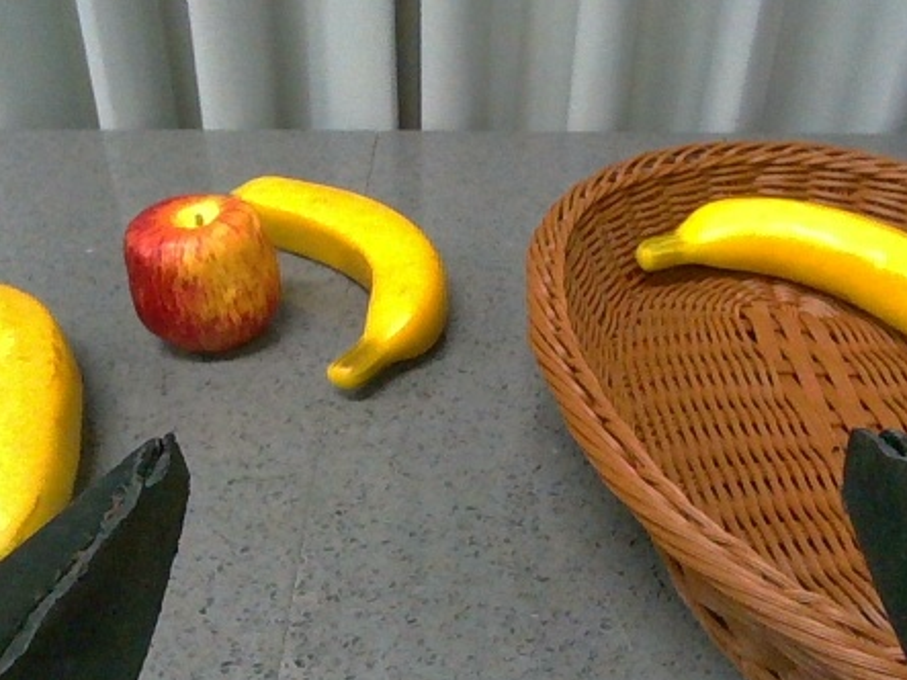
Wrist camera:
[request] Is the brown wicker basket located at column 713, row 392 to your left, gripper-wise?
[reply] No.
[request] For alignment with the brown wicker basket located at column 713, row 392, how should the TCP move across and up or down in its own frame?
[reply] Right by 11.2cm, then down by 14.5cm.
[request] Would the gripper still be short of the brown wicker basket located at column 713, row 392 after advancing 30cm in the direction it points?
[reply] No.
